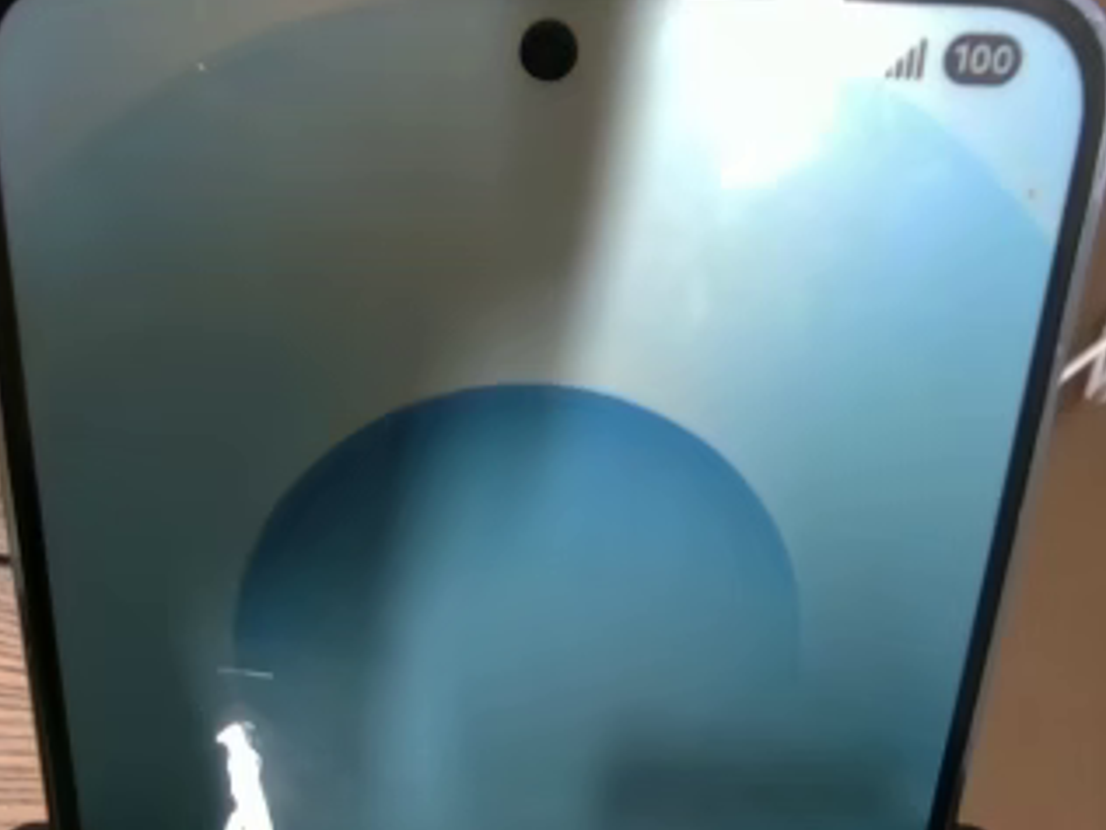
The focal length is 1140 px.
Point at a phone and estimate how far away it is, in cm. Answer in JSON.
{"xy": [533, 257], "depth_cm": 7.0}
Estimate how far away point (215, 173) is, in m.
0.067
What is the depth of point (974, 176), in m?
0.069
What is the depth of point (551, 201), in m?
0.069
